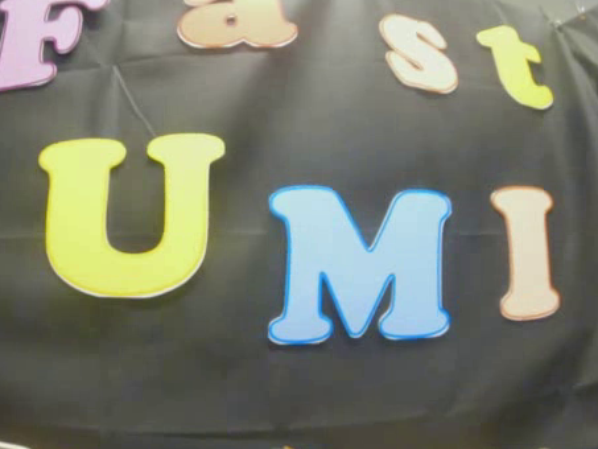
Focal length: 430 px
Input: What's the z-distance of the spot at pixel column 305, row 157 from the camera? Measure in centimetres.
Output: 82.1
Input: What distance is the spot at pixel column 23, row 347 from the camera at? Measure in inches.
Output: 24.8
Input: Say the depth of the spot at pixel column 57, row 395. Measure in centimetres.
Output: 63.1
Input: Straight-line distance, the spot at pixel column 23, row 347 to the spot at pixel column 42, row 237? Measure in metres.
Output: 0.249
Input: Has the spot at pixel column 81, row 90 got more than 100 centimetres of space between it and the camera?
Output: Nope.
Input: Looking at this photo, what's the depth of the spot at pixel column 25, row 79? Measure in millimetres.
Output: 734
